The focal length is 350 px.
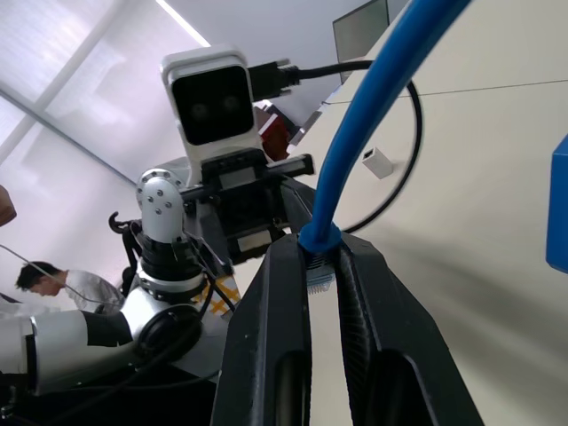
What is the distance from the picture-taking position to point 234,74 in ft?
0.584

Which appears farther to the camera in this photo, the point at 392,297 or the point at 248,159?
the point at 248,159

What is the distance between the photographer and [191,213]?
186 millimetres

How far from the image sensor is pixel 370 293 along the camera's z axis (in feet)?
0.222

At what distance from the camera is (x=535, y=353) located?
19.2 cm

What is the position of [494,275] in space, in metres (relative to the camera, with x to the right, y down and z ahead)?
(0.148, 0.043, 0.238)

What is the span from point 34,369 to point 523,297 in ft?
1.247

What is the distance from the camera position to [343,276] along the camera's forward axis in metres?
0.079

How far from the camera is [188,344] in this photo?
355 mm

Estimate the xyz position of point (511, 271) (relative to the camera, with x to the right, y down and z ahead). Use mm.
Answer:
(154, 39, 230)

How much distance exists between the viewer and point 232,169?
192 millimetres

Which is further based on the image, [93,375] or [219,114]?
[93,375]

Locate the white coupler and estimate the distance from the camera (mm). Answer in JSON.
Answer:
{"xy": [376, 163], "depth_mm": 407}

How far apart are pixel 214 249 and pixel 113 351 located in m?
0.260

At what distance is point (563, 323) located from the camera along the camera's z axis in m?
0.191

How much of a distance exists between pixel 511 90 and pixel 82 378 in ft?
1.607

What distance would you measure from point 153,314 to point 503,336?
0.959 feet

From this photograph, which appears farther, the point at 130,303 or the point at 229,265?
the point at 130,303
